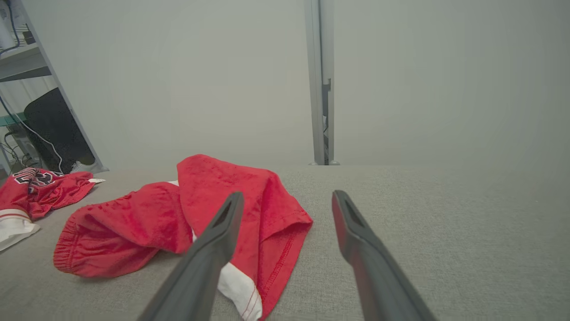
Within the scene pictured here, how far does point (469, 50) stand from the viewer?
52.0cm

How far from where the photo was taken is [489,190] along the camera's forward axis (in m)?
0.31

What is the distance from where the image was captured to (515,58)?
1.648ft

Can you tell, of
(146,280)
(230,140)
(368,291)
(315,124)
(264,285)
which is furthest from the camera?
(230,140)

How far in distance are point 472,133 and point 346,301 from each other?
2.219ft

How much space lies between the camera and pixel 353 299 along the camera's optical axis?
190 millimetres

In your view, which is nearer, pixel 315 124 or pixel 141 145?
pixel 315 124

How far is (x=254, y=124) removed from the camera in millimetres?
732

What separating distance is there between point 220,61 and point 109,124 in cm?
55.2

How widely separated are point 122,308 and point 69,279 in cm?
10.0

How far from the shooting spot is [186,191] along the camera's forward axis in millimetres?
232

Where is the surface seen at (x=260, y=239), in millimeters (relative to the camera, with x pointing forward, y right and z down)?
(231, -26, 63)

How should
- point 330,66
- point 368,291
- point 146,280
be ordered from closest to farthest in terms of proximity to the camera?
point 368,291 < point 146,280 < point 330,66

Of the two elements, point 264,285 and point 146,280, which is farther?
point 146,280

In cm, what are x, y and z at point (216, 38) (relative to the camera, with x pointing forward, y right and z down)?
(63.1, -20.0, -40.9)

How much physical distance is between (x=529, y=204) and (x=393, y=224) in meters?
0.19

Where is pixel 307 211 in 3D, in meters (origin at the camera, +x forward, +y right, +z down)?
(0.302, 0.031, 0.044)

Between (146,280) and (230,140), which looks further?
(230,140)

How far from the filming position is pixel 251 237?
0.716 feet

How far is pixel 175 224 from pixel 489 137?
80.1 centimetres

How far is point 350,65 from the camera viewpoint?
60.0cm

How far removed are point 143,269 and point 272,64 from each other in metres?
0.60

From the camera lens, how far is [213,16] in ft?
1.99
